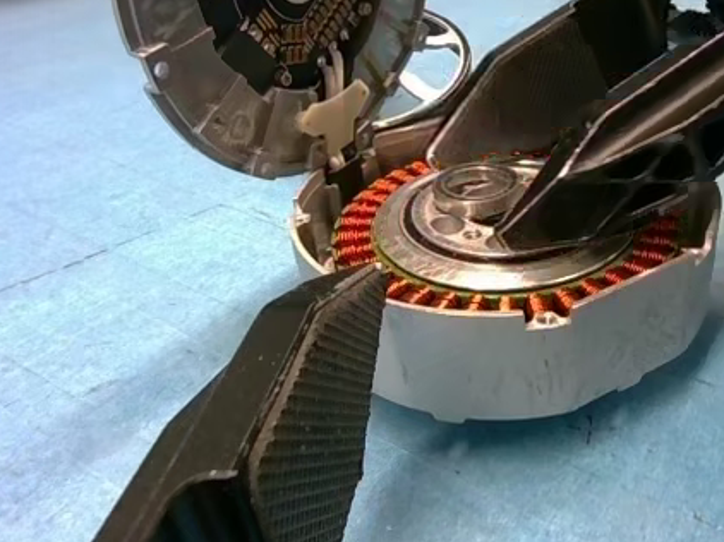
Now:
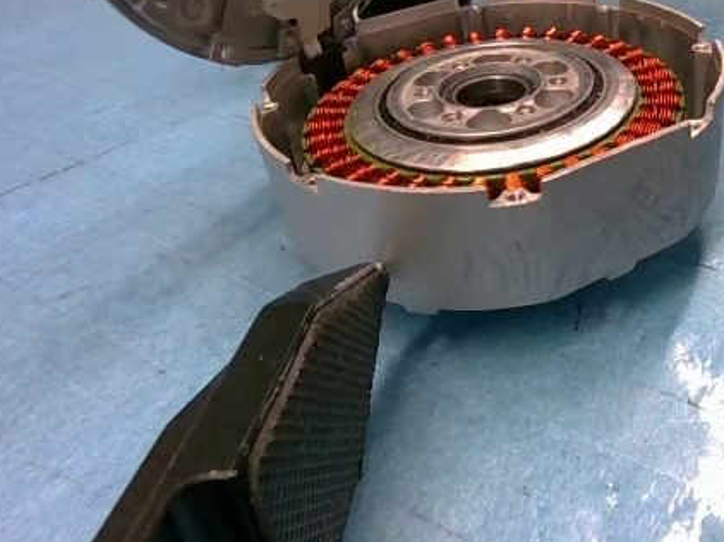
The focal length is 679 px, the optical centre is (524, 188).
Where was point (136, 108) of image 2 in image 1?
[155, 196]
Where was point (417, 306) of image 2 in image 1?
[445, 414]
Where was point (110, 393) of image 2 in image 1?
hidden
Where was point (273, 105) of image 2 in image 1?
[305, 216]
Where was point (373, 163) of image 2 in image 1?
[404, 278]
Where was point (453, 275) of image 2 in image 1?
[481, 390]
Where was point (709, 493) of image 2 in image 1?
out of view
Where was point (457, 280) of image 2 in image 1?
[483, 395]
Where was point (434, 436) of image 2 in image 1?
out of view
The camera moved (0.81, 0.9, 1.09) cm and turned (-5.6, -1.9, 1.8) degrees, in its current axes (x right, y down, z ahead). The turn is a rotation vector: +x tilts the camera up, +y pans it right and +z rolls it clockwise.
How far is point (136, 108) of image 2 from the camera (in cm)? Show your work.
Match in image 1: (155, 196)
Lens distortion: small
Without the rotation = (155, 196) rotated by (5.6, 1.9, -1.8) degrees = (182, 141)
Parallax in x = 182 - 136 = 46 px
Pixels from centre = 182 - 524 = -342 px
Depth = (focal length * move right - pixels from centre * move ahead) / parallax = (679 * 0.81 - (-342) * 1.09) / 46 = (549.99 - (-372.78)) / 46 = 922.77 / 46 = 20.1 cm
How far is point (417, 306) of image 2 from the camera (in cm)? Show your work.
Match in image 1: (445, 414)
Lens distortion: small
Without the rotation = (445, 414) rotated by (5.6, 1.9, -1.8) degrees = (475, 344)
Parallax in x = 475 - 417 = 58 px
Pixels from centre = 475 - 524 = -49 px
Depth = (focal length * move right - pixels from centre * move ahead) / parallax = (679 * 0.81 - (-49) * 1.09) / 58 = (549.99 - (-53.41)) / 58 = 603.4 / 58 = 10.4 cm
